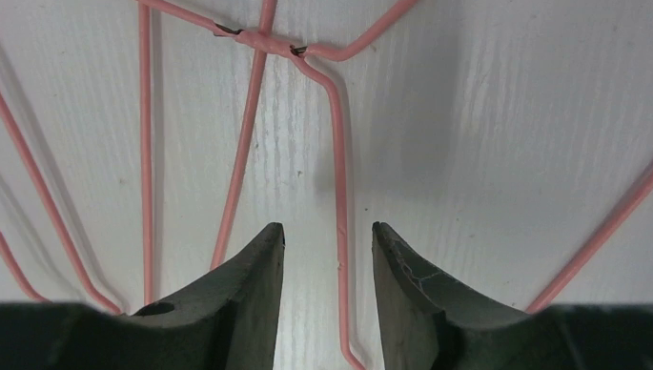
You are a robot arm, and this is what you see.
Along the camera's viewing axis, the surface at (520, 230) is 16.3 cm out.
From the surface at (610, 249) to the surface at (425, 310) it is 12.9 cm.
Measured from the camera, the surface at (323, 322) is 20.3 cm away.
